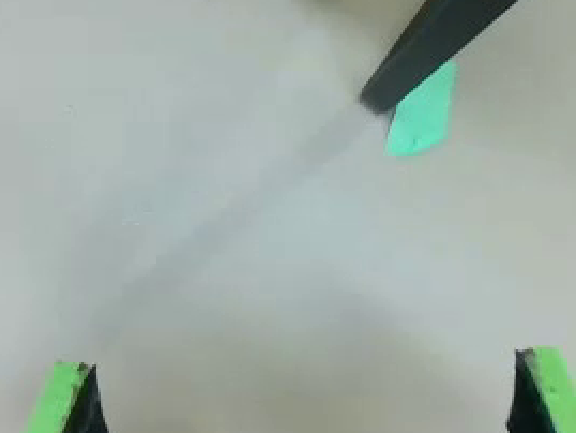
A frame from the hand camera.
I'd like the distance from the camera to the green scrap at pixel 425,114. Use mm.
269 millimeters
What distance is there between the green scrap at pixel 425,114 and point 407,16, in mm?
37 millimeters
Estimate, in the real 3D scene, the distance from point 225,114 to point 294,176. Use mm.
32 millimeters
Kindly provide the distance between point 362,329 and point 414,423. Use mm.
38 millimeters
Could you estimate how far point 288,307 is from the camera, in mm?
262 millimeters
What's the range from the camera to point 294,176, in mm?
265 millimeters
